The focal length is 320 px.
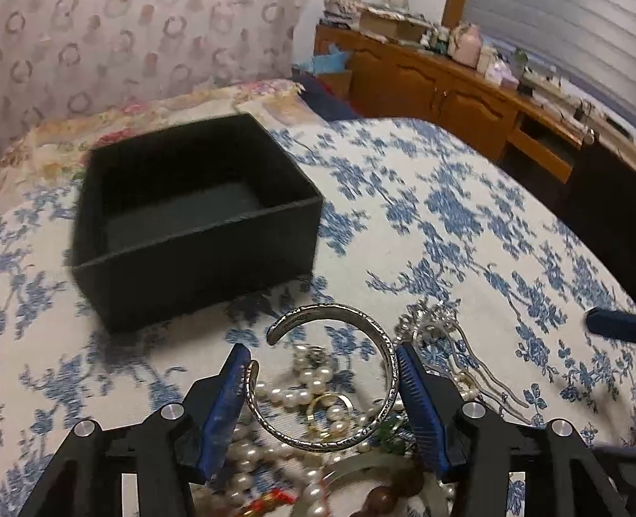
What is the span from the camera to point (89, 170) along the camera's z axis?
166 millimetres

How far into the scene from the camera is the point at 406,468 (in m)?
0.107

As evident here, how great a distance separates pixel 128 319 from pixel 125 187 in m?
0.117

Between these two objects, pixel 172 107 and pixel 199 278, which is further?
pixel 172 107

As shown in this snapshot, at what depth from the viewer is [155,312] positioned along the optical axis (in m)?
0.151

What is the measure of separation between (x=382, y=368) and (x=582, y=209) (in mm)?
770

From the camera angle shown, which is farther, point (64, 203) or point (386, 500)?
point (64, 203)

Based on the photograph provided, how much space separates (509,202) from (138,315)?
1.160 ft

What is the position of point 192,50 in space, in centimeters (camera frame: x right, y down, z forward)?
(-76.5, -127.4, 151.4)

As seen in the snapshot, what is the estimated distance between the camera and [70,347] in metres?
0.137

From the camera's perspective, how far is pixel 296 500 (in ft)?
0.316

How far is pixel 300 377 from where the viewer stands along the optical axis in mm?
148

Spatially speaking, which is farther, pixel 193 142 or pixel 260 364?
pixel 193 142

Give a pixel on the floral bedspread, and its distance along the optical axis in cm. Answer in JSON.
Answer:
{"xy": [453, 239], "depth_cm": 23.9}

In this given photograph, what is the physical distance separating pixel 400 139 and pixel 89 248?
345 mm

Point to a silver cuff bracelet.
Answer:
(378,414)

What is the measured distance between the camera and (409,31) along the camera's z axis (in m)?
1.359

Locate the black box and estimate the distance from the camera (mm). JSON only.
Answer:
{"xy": [193, 250], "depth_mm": 136}

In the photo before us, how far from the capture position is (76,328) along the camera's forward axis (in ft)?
0.479

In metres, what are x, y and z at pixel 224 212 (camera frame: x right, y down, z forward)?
(-0.069, -0.034, 0.225)
